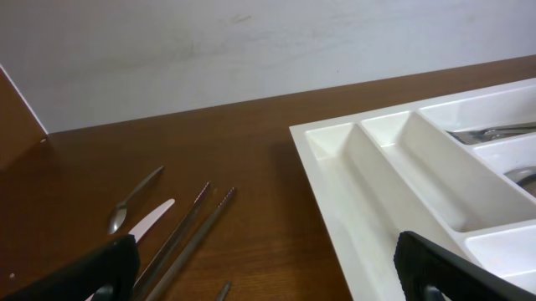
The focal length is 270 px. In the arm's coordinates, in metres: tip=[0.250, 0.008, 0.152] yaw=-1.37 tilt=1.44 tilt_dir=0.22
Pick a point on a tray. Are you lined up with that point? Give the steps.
Tray: at (400, 180)
Going straight down, the gripper lands: below the image
Error right in the image ≈ 0.121 m
Error up in the image ≈ 0.159 m
Image right, in the arm's axes = (cos(yaw), sin(yaw)) = (cos(-1.37), sin(-1.37)) = (0.199, -0.980)
Image up, in the arm's axes = (-sin(yaw), cos(yaw)) = (0.980, 0.199)
Move = error right × image right + error up × image up = 0.121 × (0.199, -0.980) + 0.159 × (0.980, 0.199) = (0.180, -0.087) m
Target = tip + move = (0.250, 0.008) + (0.180, -0.087) = (0.430, -0.079) m
Length of the move = √(0.180² + (-0.087)²) = 0.200 m
Lined up (within 0.02 m)? 0.200 ≥ 0.02, so no
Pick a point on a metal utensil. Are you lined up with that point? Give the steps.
Metal utensil: at (118, 216)
Going straight down, the gripper lands: below the image
Error right in the image ≈ -0.225 m
Error up in the image ≈ 0.188 m
Image right, in the arm's axes = (cos(yaw), sin(yaw)) = (cos(-1.37), sin(-1.37)) = (0.199, -0.980)
Image up, in the arm's axes = (-sin(yaw), cos(yaw)) = (0.980, 0.199)
Move = error right × image right + error up × image up = -0.225 × (0.199, -0.980) + 0.188 × (0.980, 0.199) = (0.139, 0.258) m
Target = tip + move = (0.250, 0.008) + (0.139, 0.258) = (0.389, 0.266) m
Length of the move = √(0.139² + 0.258²) = 0.293 m
Lined up (within 0.02 m)? 0.293 ≥ 0.02, so no
